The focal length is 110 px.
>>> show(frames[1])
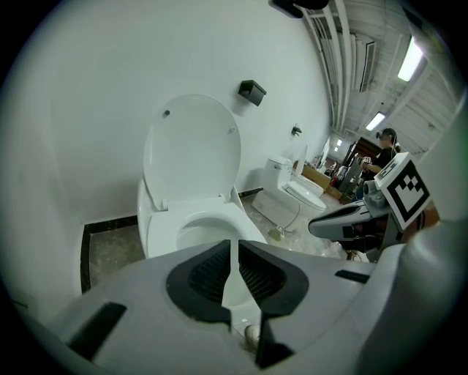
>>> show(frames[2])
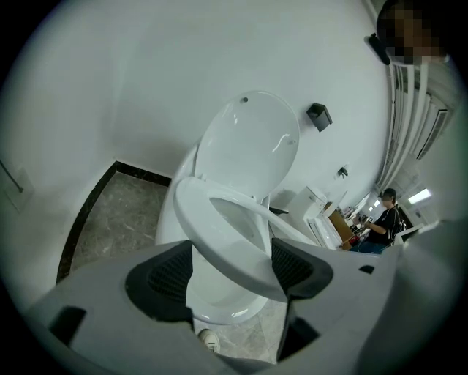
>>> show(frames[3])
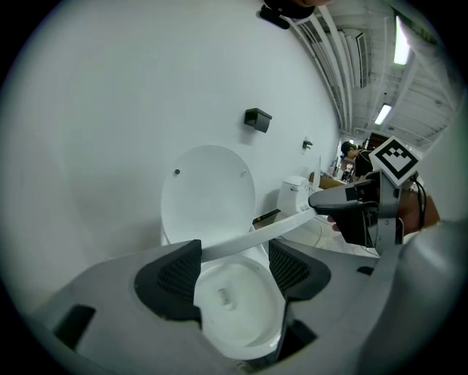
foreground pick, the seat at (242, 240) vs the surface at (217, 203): the seat at (242, 240)
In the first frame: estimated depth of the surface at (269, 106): 883 mm
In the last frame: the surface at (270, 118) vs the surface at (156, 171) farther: the surface at (270, 118)
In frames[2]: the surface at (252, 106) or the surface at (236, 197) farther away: the surface at (236, 197)
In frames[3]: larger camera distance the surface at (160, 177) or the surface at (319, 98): the surface at (319, 98)
